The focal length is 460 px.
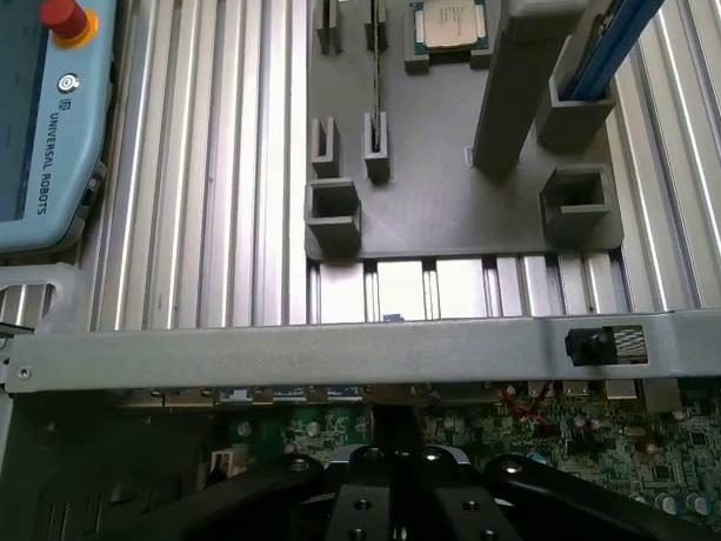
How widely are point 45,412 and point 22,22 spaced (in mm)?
378

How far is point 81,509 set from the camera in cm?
16.4

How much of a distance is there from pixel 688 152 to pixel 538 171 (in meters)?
0.104

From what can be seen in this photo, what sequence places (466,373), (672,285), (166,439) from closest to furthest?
(466,373), (166,439), (672,285)

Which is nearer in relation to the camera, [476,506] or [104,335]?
[476,506]

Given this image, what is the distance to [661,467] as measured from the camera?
0.784 ft

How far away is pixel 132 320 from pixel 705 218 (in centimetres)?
38.6

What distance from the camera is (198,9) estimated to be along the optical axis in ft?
1.310

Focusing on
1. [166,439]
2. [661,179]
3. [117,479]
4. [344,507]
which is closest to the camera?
[344,507]

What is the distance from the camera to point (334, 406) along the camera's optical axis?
270mm

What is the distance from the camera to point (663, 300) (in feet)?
0.933

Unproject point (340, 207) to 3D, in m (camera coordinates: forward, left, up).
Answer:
(0.302, 0.013, 0.041)

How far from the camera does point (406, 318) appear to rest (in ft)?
0.977

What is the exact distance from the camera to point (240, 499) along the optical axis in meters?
0.090

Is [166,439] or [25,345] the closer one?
[25,345]

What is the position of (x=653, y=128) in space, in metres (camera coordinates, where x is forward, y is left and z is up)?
(0.320, -0.203, 0.098)

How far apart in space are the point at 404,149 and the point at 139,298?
0.212m

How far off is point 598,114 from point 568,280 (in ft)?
0.339

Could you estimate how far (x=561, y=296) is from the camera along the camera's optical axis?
29.5 centimetres

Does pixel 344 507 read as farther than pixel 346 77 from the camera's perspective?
No

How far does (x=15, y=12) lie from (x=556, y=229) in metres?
0.457

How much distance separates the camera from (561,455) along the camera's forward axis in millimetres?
247

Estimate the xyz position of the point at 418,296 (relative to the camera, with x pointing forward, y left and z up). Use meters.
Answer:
(0.302, -0.037, -0.017)
